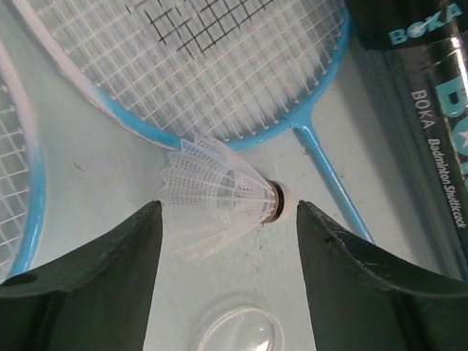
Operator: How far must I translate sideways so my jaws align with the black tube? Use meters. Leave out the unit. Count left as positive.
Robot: -0.124
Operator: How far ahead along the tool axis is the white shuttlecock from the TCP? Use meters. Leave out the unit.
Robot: 0.032
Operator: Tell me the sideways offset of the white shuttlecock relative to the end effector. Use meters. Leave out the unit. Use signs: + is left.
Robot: 0.006
